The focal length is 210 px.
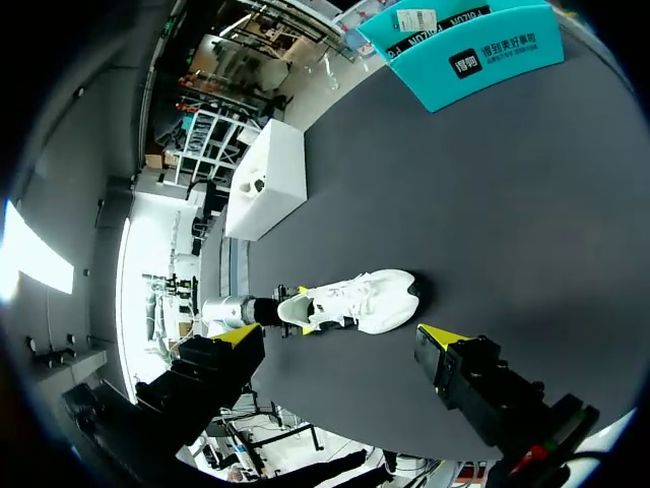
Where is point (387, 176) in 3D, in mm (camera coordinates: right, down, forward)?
(97, -152, 414)

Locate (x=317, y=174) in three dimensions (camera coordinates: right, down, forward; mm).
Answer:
(-67, -222, 594)

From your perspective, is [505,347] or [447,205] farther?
[447,205]

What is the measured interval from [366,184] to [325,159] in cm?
19.7

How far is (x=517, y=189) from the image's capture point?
0.230 m

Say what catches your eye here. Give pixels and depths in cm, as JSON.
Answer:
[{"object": "sneaker", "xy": [361, 299], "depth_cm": 32.5}]

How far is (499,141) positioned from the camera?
248 mm

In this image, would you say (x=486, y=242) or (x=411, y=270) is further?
(x=411, y=270)

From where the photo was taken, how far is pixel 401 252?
375mm

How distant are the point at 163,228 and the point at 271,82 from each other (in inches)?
160.05

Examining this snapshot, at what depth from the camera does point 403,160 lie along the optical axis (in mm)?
388

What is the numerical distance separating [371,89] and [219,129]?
14.259 ft

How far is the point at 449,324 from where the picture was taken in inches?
11.49

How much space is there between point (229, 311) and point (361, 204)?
44.3 cm

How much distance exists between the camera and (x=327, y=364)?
0.476 metres

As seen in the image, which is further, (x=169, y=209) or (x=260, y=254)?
(x=169, y=209)

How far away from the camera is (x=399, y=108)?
0.403 meters

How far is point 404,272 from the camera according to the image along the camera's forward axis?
0.323 meters
